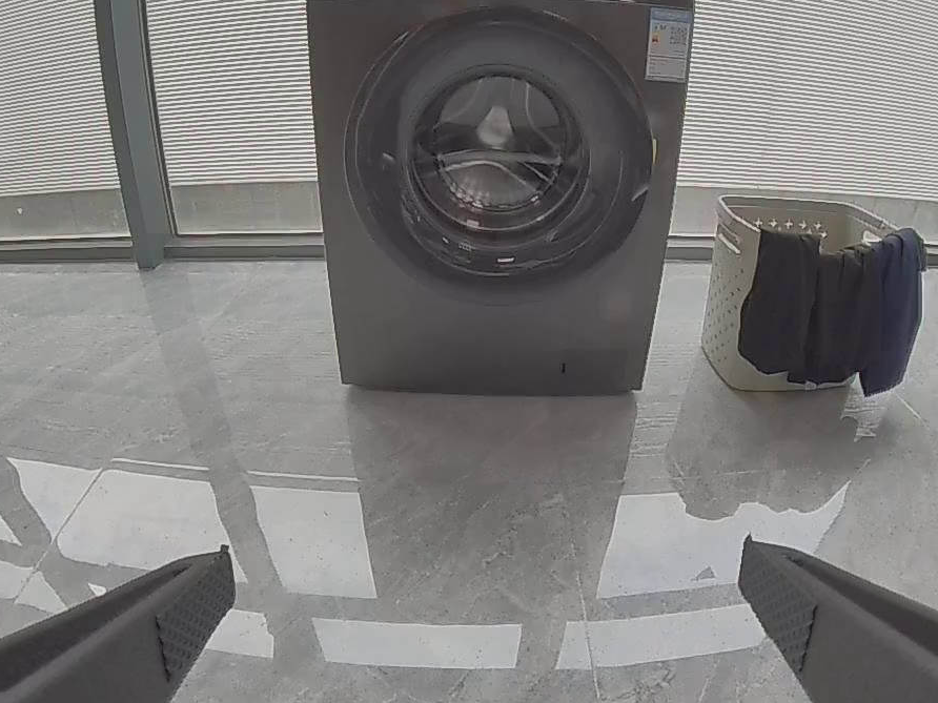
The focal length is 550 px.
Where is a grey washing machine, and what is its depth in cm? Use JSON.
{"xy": [500, 67], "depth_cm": 79.1}
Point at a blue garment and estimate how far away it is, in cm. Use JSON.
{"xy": [899, 259], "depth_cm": 87.3}
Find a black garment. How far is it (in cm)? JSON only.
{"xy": [780, 303], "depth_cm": 89.7}
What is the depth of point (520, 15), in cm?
75.1
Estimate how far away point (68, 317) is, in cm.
131.1
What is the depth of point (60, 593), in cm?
59.8
